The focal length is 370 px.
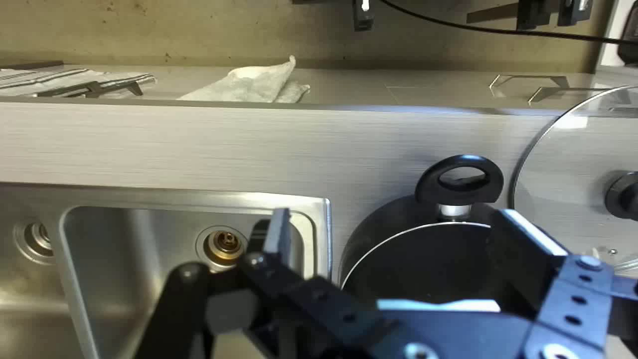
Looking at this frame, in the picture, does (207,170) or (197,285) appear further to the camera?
(207,170)

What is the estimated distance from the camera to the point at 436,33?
122.5cm

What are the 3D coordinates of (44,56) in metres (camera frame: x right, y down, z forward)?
(-0.978, -0.442, 1.297)

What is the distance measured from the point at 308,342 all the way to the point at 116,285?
767 mm

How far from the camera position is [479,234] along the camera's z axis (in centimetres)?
38.3

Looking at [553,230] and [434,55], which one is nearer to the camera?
[553,230]

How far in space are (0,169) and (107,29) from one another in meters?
0.891

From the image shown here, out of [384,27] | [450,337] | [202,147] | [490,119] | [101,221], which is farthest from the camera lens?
[384,27]

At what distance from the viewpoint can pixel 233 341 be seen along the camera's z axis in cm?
77.9

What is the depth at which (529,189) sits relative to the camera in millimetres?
469

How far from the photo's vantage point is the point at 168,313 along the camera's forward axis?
91 mm

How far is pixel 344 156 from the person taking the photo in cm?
48.2

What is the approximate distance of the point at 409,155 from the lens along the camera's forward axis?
473mm

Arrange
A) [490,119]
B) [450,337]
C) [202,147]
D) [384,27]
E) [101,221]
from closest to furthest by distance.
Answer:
[450,337] < [490,119] < [202,147] < [101,221] < [384,27]

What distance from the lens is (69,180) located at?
1.772 ft

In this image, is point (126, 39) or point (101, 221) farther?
point (126, 39)

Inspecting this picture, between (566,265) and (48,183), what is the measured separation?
0.648 meters

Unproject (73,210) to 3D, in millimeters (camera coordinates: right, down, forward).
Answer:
(-395, 47, 585)

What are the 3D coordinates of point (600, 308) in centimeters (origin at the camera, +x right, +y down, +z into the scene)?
(6.8, 3.1, 8.9)

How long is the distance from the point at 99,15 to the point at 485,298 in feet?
4.624

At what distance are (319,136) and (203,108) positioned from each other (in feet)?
0.513

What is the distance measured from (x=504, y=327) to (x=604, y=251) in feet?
1.722

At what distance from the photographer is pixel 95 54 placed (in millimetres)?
1277
